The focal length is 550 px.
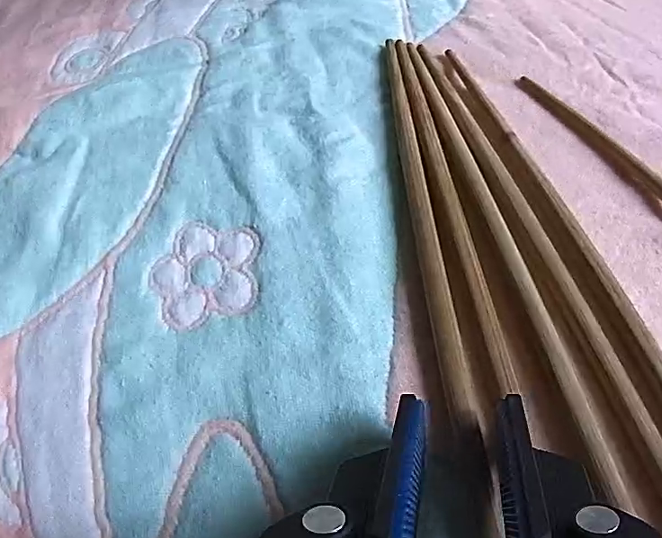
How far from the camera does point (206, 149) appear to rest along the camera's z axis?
8.13 inches

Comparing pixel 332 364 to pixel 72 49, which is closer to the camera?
pixel 332 364

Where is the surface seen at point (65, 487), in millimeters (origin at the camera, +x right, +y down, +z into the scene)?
(-74, 56, 128)

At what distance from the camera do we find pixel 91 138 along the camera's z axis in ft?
0.72

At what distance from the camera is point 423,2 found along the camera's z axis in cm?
28.4

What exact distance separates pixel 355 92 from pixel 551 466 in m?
0.18

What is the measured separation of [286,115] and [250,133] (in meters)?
0.02

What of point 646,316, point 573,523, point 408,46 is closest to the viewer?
point 573,523

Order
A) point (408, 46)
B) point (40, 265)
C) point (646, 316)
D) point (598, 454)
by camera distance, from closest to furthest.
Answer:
1. point (598, 454)
2. point (646, 316)
3. point (40, 265)
4. point (408, 46)

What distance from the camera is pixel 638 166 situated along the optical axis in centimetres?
18.3

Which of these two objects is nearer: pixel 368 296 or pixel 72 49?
pixel 368 296

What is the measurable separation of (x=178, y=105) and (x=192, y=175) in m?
0.05

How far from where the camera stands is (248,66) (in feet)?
0.80

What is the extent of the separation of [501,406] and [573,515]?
0.04m

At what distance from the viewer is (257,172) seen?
0.20 m

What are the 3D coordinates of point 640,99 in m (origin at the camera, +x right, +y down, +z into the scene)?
(0.140, -0.081, 0.219)

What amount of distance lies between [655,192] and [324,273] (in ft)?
0.41

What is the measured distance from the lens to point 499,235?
16.5 centimetres

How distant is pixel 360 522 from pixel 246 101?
0.18m

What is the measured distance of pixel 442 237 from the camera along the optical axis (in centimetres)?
17.0

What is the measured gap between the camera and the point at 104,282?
17.0 cm

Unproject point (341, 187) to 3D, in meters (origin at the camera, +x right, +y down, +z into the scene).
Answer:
(0.003, -0.027, 0.188)
